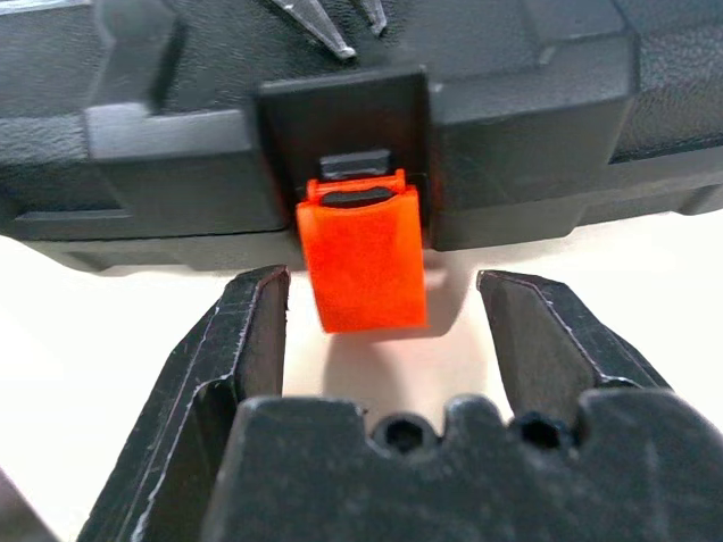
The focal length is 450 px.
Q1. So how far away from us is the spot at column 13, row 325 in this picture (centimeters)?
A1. I'd estimate 14.6 cm.

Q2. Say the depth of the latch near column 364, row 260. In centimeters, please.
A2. Depth: 10.1 cm.

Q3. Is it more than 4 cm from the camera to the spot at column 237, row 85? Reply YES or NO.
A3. YES

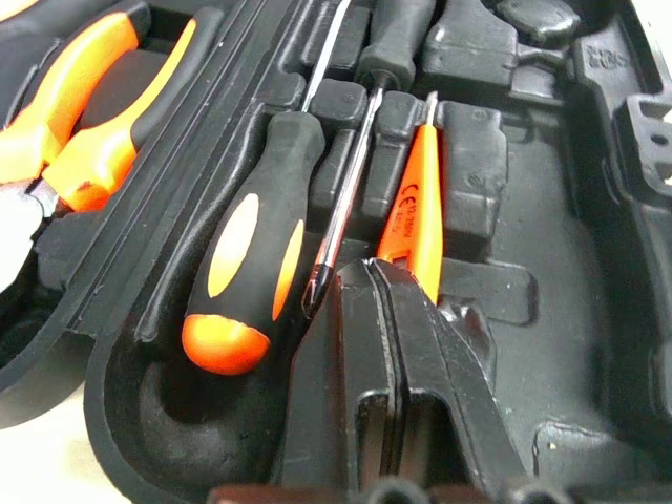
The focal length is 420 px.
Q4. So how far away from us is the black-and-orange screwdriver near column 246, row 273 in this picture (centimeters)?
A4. I'd estimate 10.0 cm.

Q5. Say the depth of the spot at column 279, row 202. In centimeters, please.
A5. Depth: 11.2 cm.

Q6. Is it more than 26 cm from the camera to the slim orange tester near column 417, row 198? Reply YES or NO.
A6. NO

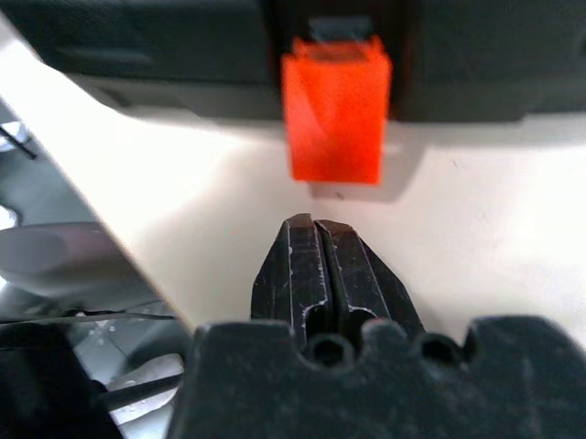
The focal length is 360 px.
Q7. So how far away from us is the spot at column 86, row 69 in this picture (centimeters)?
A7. I'd estimate 11.3 cm.

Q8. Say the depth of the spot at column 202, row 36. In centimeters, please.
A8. Depth: 8.9 cm.

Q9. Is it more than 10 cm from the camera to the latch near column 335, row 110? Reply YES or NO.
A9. NO

